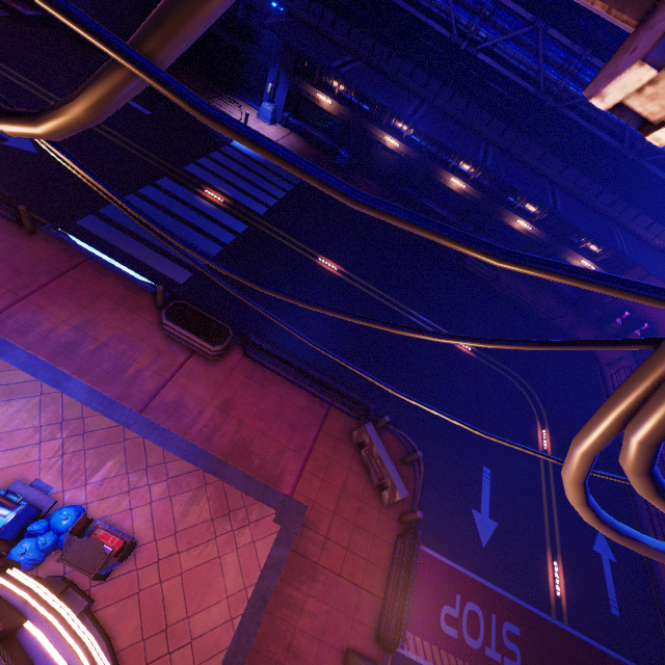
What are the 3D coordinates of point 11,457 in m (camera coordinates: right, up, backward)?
(-7.69, -3.00, -7.97)

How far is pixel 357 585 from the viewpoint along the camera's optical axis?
918cm

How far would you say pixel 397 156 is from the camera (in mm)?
22219

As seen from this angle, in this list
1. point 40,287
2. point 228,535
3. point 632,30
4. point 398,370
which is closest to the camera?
point 632,30

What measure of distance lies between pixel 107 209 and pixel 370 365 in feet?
41.0

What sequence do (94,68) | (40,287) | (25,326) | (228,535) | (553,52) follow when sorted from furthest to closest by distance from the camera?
(94,68) > (553,52) > (40,287) > (25,326) > (228,535)

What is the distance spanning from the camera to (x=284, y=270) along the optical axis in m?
15.3

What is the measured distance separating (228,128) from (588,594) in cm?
1749

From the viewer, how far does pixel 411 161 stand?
71.2ft

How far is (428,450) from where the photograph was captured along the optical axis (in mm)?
12773

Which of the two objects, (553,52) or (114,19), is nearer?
(553,52)

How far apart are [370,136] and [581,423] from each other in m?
20.8

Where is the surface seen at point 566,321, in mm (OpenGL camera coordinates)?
(15889, 740, -22547)

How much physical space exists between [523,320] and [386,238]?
10.0m

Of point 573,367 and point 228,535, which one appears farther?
point 573,367

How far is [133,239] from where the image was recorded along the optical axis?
1314 cm

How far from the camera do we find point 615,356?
73.3 feet

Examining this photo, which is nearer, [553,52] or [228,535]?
[228,535]

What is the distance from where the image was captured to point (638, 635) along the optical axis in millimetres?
11719

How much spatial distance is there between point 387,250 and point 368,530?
1446 centimetres

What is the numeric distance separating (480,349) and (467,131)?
39.9ft

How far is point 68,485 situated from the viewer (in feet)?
26.5

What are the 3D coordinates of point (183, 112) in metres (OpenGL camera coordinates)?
(-8.80, 12.97, -19.62)
